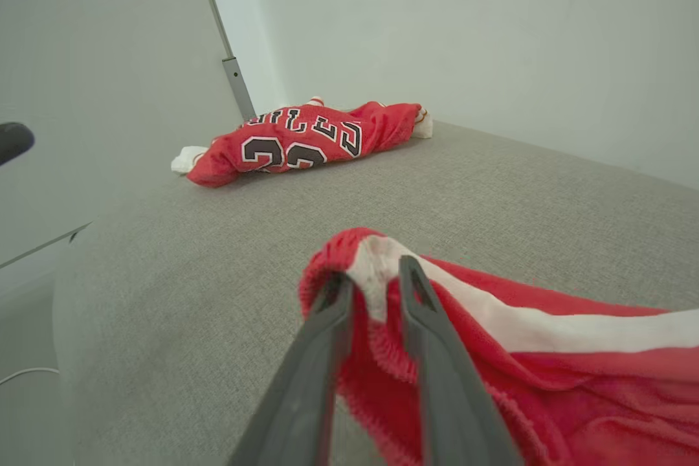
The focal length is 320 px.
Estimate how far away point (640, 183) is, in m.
0.283
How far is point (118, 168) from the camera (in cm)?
86.7
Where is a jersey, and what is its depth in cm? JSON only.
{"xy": [302, 136], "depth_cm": 32.0}
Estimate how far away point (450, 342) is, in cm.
7.1
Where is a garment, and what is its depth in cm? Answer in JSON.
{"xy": [628, 386], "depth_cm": 14.0}
